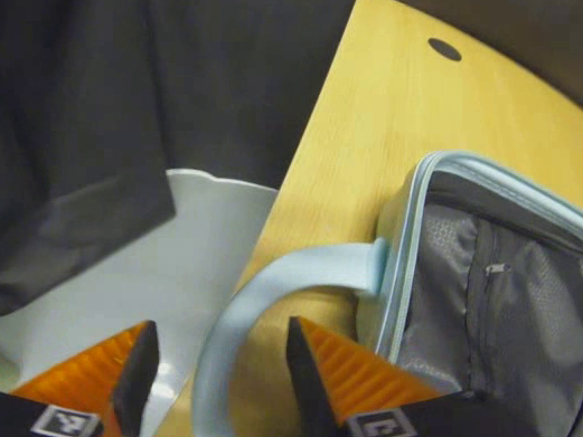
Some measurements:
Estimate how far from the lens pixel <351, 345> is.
~0.119m
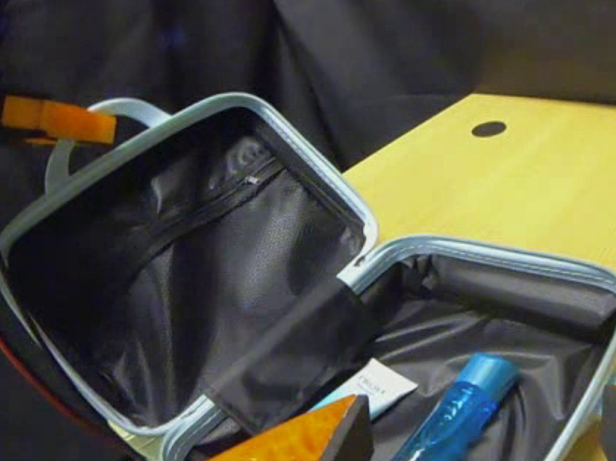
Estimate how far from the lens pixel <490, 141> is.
~0.639m
